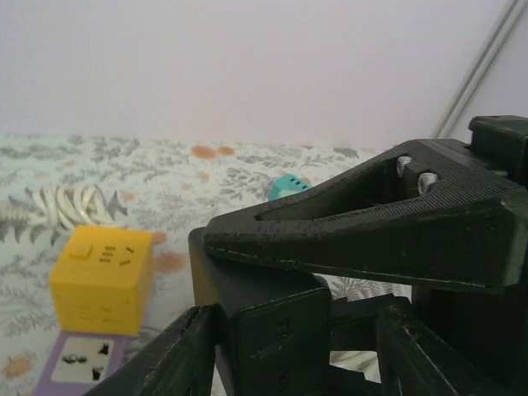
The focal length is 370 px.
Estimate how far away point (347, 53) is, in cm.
62.5
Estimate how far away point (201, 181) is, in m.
0.534
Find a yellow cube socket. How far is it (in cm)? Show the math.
Position in the image: (103, 272)
Edge pixels: (98, 333), (104, 228)
Apparent size = √((104 - 98)² + (333 - 228)²) = 105 px
True size ≈ 8.1 cm
Depth = focal length · true size / apparent size = 370 · 8.1 / 105 = 28.5 cm
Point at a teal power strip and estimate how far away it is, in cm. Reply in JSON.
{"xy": [293, 182], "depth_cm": 54.6}
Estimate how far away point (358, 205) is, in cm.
12.2
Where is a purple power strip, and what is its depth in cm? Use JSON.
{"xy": [85, 357], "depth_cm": 27.1}
